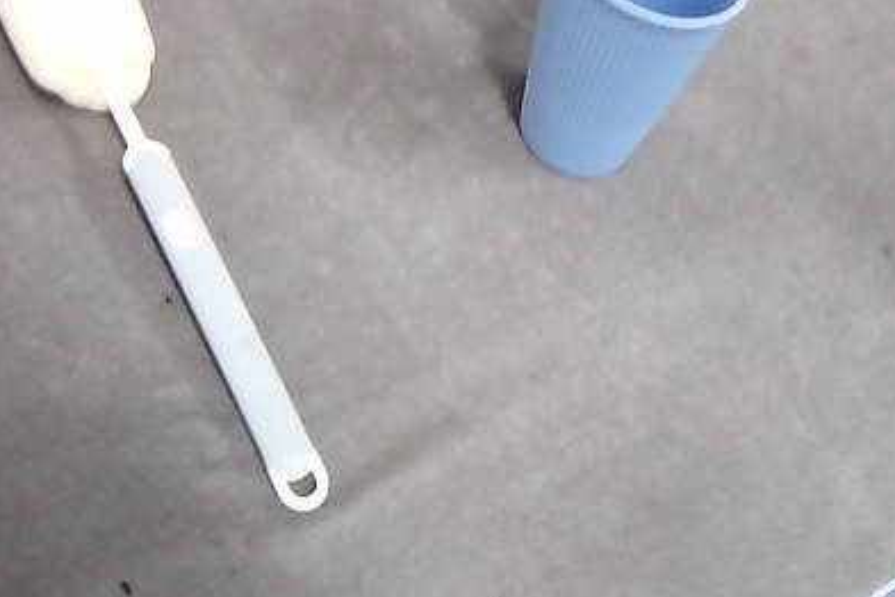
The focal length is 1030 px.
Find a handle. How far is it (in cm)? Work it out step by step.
Pixel: (292, 461)
Edge pixels: (140, 140), (313, 507)
Span in the image = sqrt((313 - 140)**2 + (507 - 140)**2) = 406 px
True span ~ 16.5 cm
Distance = focal length * true span / span in the image = 1030 * 16.5 / 406 = 41.9 cm
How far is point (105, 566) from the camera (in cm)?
36.1
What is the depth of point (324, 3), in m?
0.509
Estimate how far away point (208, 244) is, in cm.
40.7
